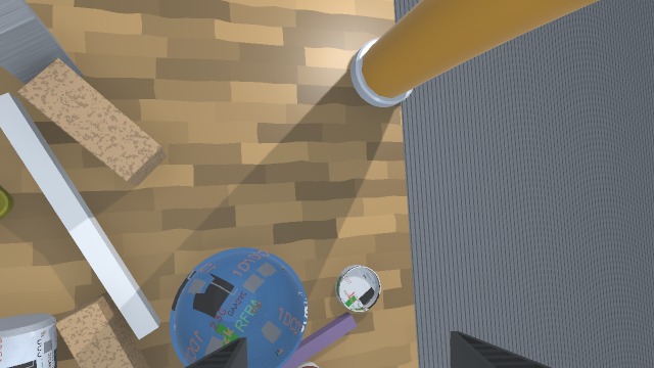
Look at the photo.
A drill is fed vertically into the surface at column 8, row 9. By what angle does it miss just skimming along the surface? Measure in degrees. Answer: 90 deg
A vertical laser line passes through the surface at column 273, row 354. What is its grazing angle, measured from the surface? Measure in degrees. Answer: 15 deg
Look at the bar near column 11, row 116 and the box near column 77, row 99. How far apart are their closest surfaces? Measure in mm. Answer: 16 millimeters
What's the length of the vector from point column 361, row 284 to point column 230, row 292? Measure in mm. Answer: 164 millimeters
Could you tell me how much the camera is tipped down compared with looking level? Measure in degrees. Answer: 71 deg
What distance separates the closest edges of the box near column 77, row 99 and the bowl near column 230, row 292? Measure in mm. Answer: 102 millimeters
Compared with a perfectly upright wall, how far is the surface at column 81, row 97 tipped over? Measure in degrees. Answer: 90 deg
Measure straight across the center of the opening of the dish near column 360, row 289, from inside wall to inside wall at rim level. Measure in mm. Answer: 54 millimeters
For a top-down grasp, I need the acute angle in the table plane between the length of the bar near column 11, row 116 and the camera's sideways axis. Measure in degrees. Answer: 59 deg
